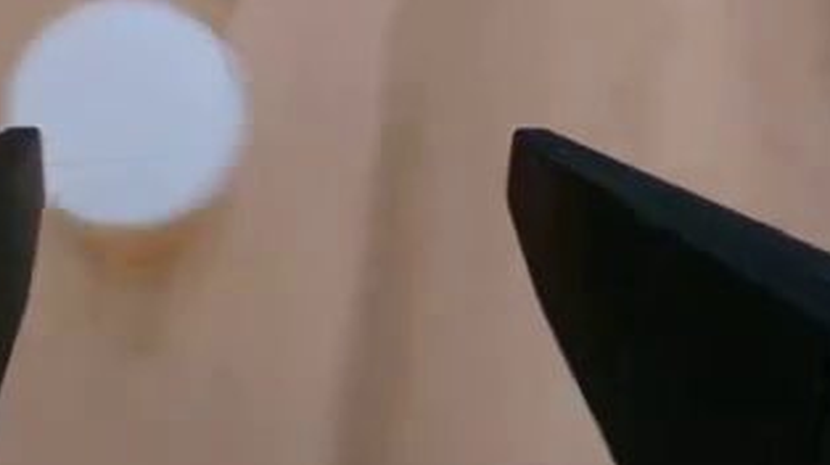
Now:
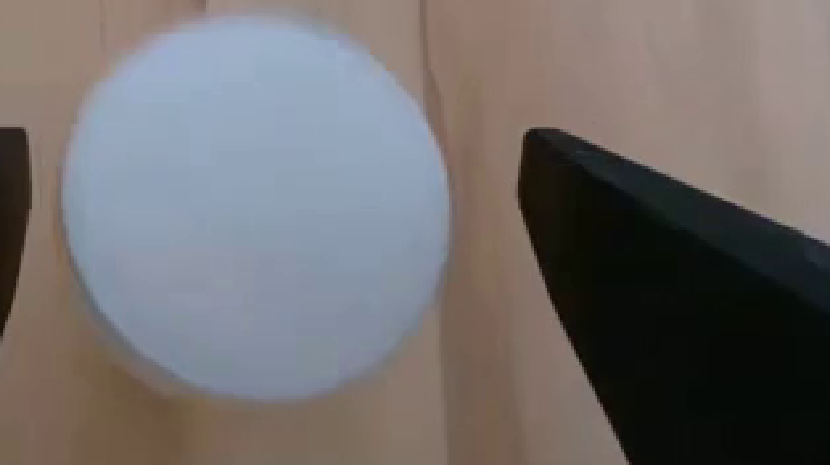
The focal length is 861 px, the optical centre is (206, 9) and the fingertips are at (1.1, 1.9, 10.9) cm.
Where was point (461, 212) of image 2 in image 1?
[388, 195]
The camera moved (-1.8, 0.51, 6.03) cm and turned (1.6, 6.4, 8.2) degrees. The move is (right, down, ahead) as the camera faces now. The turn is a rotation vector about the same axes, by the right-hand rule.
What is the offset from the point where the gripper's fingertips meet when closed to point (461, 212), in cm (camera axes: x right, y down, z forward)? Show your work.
Same point in image 1: (388, 195)
Lens distortion: small
Corrected for the turn = (388, 195) rotated by (-1.6, -6.4, -8.2) degrees = (316, 196)
Disparity in x = 316 − 461 = -145 px
Pixels from centre = 316 − 206 = 110 px
Depth = (focal length × move right − pixels from centre × move ahead) ÷ disparity = (861 × (-1.8) − 110 × 6.03) ÷ (-145) = (-1549.8 − 663.3) ÷ (-145) = -2213.1 ÷ (-145) = 15.3 cm
Right of the camera = (x − centre x) × depth ÷ focal length = (461 − 206) × 15.3 ÷ 861 = 4.5 cm
Down from the camera = (y − centre y) × depth ÷ focal length = (212 − 9) × 15.3 ÷ 861 = 3.6 cm
Offset = (right, down, depth) − fingertips = (4.5, 3.6, 15.3) − (1.1, 1.9, 10.9) = (3.4, 1.7, 4.4) cm
Between the fingers? no
